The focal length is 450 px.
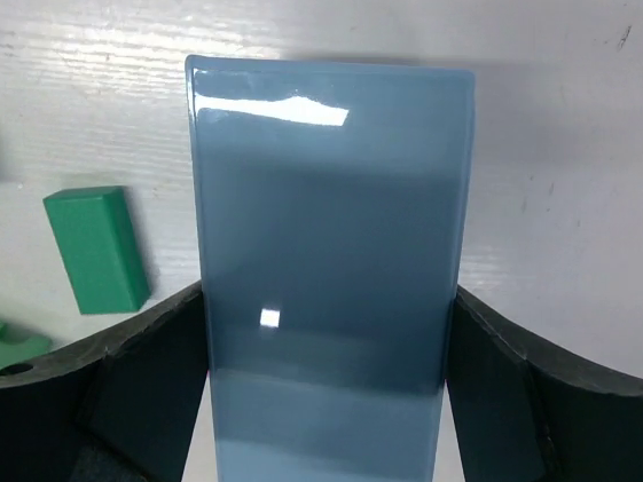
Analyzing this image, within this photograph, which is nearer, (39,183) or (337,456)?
(337,456)

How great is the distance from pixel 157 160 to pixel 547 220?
0.599 ft

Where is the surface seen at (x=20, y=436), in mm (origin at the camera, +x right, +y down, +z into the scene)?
(-41, 27, 63)

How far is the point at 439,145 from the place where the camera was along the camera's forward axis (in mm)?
111

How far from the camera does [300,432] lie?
0.470ft

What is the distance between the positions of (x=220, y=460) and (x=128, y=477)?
0.210 feet

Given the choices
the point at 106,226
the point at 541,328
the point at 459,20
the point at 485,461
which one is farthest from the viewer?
the point at 541,328

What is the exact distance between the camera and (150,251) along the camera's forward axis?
22.3 centimetres

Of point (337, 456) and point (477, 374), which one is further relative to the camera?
point (337, 456)

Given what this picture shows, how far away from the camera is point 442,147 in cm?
11.1

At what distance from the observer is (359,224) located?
120mm

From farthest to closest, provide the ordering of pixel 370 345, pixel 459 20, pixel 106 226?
pixel 106 226 > pixel 459 20 > pixel 370 345

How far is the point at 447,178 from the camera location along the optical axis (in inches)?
4.47

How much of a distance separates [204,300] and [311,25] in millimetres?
118

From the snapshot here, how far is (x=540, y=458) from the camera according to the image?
0.231 ft

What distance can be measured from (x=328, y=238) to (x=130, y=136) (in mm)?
126

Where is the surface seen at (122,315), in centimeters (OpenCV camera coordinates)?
(-10.3, 3.8, 23.8)

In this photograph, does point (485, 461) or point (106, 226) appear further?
point (106, 226)

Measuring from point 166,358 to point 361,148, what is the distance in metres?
0.070

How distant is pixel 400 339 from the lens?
5.09 inches

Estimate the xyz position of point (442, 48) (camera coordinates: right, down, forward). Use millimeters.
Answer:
(50, -79, 181)

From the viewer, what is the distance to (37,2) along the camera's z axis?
7.20 inches

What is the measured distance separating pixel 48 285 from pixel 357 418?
179 millimetres
